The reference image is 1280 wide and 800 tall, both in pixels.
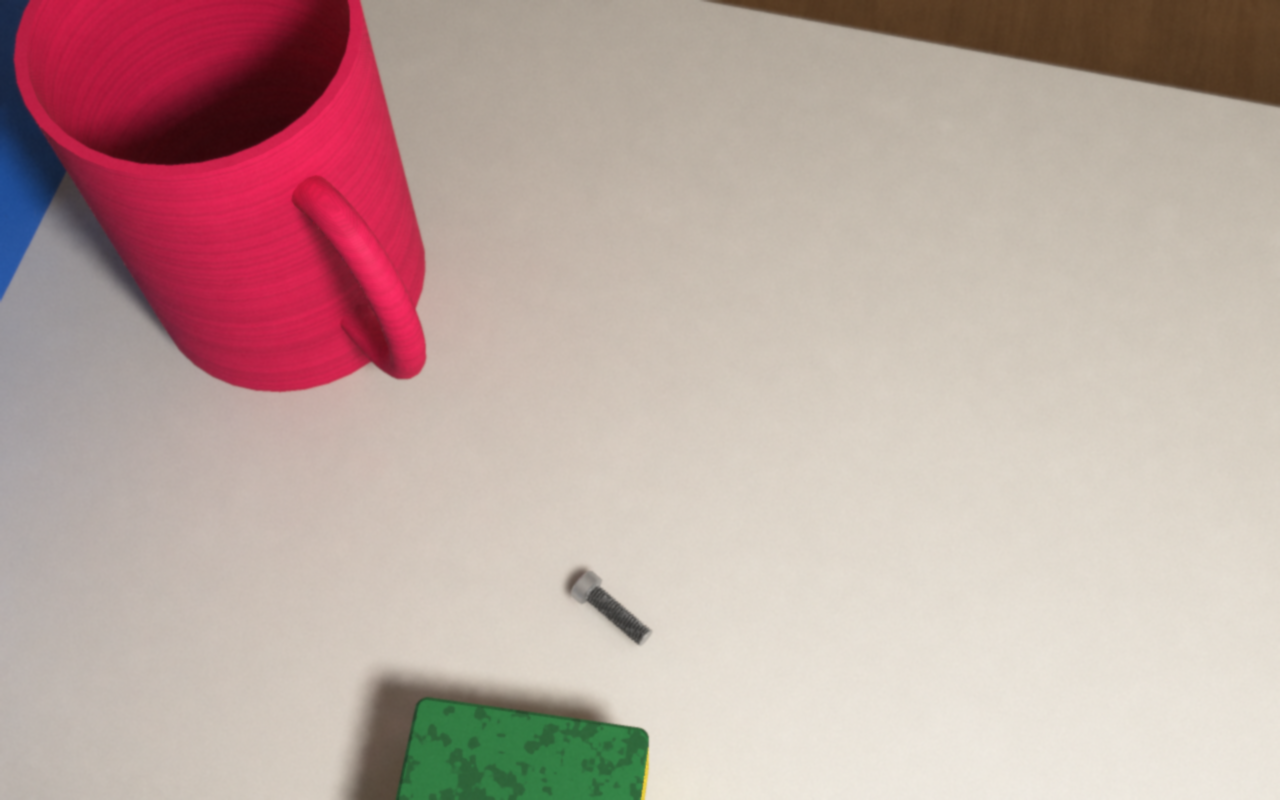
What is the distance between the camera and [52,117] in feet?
1.19

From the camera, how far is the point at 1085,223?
18.38 inches

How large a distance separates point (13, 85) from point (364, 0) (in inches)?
4.91

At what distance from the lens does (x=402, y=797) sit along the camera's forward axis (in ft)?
1.15

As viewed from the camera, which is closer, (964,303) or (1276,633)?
(1276,633)

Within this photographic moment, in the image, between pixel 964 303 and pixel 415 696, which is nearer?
pixel 415 696

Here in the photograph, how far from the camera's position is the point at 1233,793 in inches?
15.30

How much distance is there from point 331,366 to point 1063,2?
3.611 feet

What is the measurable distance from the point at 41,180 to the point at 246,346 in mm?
107

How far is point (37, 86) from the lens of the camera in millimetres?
356

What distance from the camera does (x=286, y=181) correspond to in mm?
353

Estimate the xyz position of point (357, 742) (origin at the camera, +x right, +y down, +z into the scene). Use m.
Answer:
(-0.077, 0.093, 0.395)

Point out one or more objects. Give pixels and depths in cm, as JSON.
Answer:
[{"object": "bolt", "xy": [609, 607], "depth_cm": 40.4}]

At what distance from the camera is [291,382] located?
1.431 ft

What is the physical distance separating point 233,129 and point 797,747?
25.3 centimetres

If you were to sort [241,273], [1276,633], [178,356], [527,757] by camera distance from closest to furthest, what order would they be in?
1. [527,757]
2. [241,273]
3. [1276,633]
4. [178,356]

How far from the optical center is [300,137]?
1.131 ft

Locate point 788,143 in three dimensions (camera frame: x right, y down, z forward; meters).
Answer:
(0.049, -0.085, 0.481)
